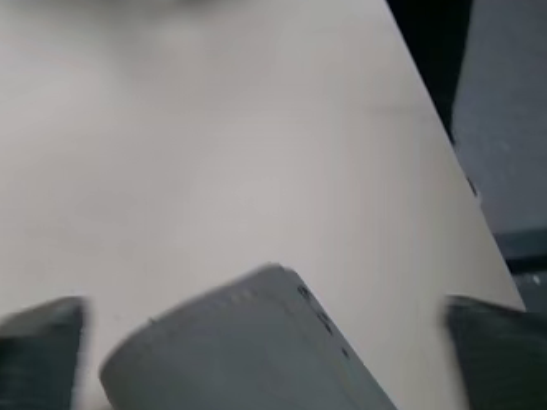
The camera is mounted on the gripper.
**Question:** Judging by depth only, is pixel column 433, row 169 nearer to the viewer than pixel column 136, row 362?
**Answer:** Nope.

**Question:** Looking at this photo, what's the depth of pixel column 164, row 28?
**Answer:** 265 mm.

**Question:** How much distance separates the camera from pixel column 256, row 114?
**Answer:** 238 mm.

**Question:** dist pixel column 433, row 169 to pixel column 136, row 362?
**Answer:** 122 mm.

**Question:** What distance is pixel column 187, row 381 from the camera at?
**Answer:** 152 mm.

**Question:** I'm checking: pixel column 273, row 275 further than 300 mm from the camera?
**Answer:** Nope.

**Question:** camera to pixel column 293, row 286 distance pls
**Answer:** 170 mm.

